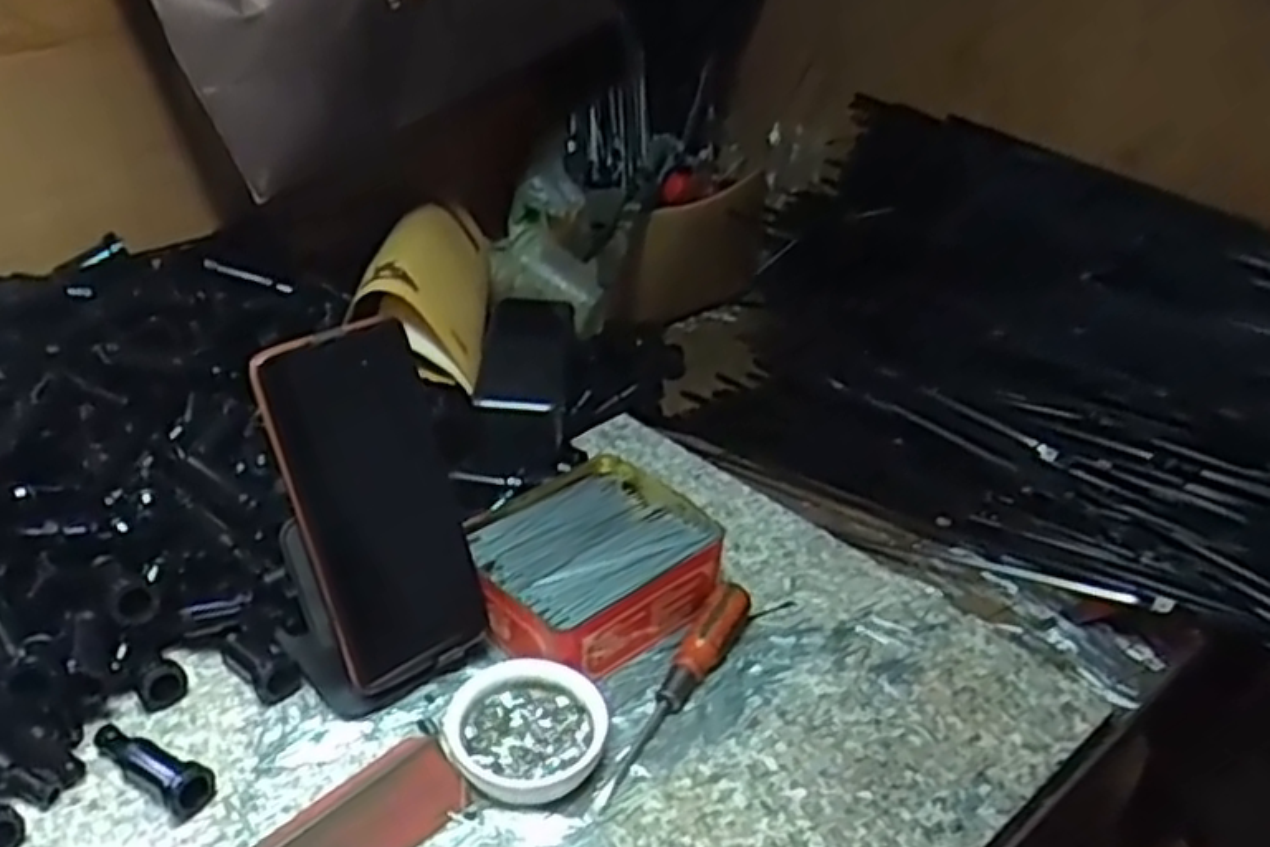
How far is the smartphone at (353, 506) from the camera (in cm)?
49.5
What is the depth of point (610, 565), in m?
0.543
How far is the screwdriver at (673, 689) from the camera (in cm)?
51.4
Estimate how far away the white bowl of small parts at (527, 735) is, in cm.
48.8
